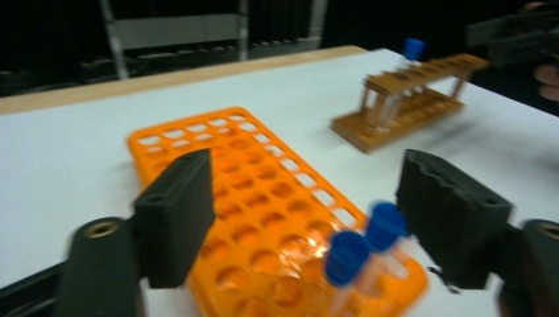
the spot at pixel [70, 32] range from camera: 133.3 cm.
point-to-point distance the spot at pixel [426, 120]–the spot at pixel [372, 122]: 11.4 cm.
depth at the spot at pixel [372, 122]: 34.7 cm.
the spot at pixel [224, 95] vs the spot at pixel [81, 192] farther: The spot at pixel [224, 95].
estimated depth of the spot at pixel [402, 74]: 34.1 cm.
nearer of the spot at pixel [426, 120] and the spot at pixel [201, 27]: The spot at pixel [426, 120].
